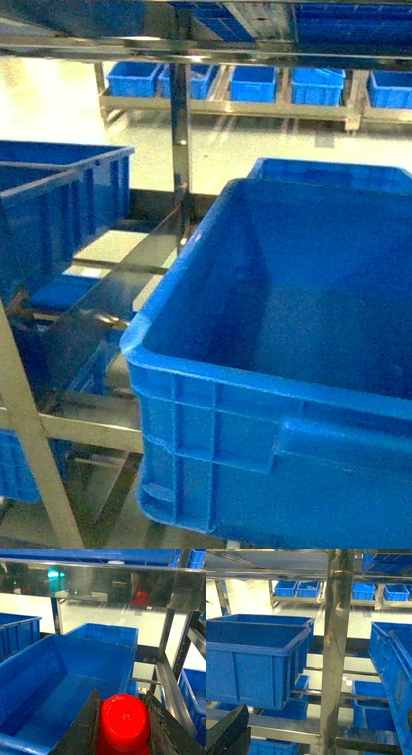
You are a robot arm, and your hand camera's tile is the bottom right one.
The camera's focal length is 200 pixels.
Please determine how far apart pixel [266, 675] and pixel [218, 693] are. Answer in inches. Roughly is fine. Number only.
6
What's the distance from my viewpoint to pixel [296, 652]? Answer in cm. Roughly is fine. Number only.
58
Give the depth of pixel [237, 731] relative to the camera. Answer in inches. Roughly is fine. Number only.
3
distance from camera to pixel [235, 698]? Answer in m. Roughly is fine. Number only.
0.53
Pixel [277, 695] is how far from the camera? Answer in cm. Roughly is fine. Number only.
51
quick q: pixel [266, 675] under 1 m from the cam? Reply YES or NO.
YES
